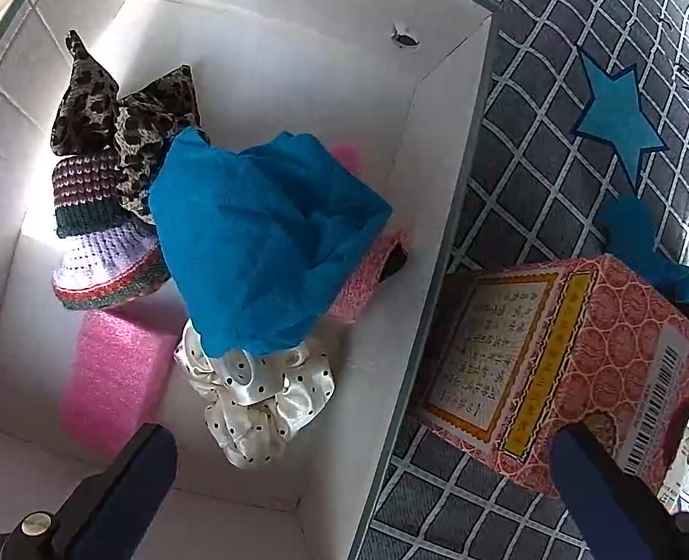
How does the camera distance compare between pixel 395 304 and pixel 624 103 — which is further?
pixel 624 103

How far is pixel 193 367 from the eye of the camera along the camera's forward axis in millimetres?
198

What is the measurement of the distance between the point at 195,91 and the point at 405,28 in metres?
0.121

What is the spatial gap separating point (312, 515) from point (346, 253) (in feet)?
0.482

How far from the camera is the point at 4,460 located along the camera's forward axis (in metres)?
0.170

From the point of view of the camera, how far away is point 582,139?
30.0 centimetres

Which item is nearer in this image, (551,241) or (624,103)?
(551,241)

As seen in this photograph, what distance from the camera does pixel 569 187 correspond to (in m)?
0.294

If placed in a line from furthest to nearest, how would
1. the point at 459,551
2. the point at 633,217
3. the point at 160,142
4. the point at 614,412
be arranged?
1. the point at 633,217
2. the point at 459,551
3. the point at 160,142
4. the point at 614,412

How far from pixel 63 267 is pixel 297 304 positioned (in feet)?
0.412

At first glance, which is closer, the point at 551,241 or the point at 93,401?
the point at 93,401

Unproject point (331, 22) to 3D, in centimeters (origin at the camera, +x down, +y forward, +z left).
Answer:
(-14.8, 22.6, 0.9)

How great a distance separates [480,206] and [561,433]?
0.200 m

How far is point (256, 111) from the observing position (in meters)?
0.236

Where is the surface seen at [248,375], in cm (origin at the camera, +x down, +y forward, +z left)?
(3.9, 17.6, 3.9)

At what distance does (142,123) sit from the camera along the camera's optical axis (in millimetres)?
158

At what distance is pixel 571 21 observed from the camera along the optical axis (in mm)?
301

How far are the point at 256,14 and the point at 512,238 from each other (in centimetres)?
21.6

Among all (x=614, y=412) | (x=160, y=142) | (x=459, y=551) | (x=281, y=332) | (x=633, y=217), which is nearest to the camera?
(x=614, y=412)

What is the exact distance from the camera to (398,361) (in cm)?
16.8

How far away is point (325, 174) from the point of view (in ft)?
0.505

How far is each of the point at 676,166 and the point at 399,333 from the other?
358 millimetres

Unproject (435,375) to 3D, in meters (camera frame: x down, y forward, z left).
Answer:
(0.042, 0.189, -0.040)
